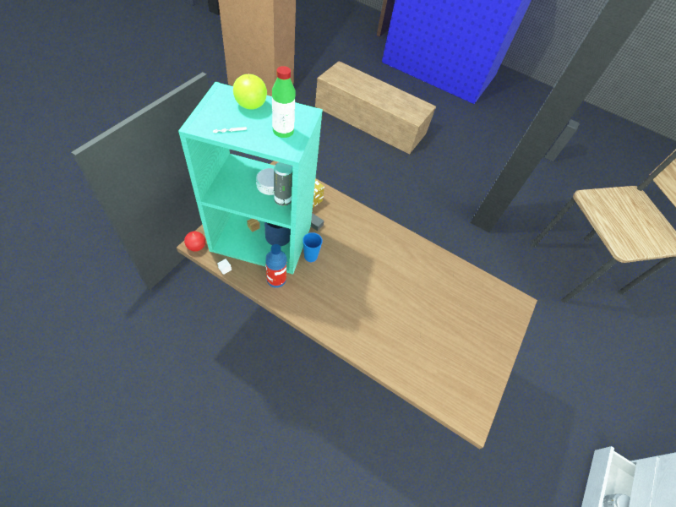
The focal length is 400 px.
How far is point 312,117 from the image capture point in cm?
105.3

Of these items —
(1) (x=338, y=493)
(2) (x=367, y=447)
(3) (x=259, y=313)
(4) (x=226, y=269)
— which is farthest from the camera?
(3) (x=259, y=313)

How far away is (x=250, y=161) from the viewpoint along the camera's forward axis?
1.281 meters

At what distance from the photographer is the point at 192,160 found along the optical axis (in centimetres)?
104.4

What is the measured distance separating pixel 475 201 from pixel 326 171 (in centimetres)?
97.7

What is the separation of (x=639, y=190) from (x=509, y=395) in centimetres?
130.0

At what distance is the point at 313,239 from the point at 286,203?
231mm

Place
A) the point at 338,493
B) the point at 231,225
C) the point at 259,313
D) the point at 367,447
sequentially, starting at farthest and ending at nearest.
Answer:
1. the point at 259,313
2. the point at 367,447
3. the point at 338,493
4. the point at 231,225

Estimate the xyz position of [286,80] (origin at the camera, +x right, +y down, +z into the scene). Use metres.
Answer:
(-0.114, -0.378, 0.884)

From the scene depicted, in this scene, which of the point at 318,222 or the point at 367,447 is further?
the point at 367,447

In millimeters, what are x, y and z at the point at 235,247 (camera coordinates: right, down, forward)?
(-353, -22, 1390)

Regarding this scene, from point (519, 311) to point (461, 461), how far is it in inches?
30.22

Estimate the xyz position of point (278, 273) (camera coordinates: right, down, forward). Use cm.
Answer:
(-18.6, 6.2, 126.3)

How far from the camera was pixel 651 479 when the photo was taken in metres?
1.553

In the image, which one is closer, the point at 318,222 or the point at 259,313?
the point at 318,222

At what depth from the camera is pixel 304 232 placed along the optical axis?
137.9 cm

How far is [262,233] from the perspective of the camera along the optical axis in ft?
4.709

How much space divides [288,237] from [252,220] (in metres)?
0.147

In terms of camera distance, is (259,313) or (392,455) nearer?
(392,455)

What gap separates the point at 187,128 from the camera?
97.4cm

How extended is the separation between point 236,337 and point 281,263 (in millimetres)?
831

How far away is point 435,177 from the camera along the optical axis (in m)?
2.688

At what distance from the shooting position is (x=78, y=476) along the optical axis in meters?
1.534
